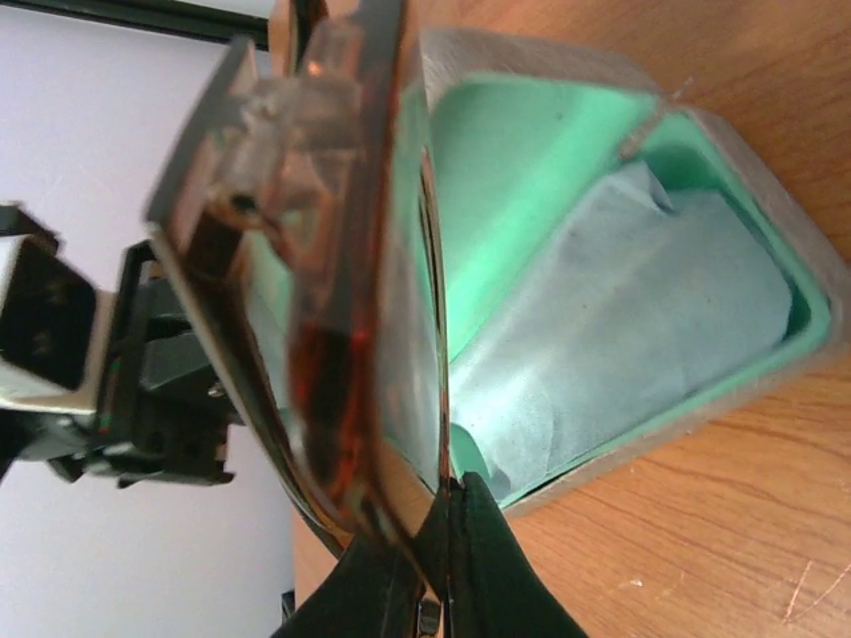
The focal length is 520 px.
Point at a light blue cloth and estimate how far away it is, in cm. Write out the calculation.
Pixel: (652, 295)
Edges: (552, 237), (654, 414)
Size in pixels = √((654 - 552)² + (414 - 237)²) = 204 px
Physical size ≈ 5.7 cm
Distance = focal length × physical size / size in pixels = 520 × 5.7 / 204 = 14.5 cm
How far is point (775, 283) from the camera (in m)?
0.11
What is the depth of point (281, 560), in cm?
67.4
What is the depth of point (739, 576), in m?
0.13
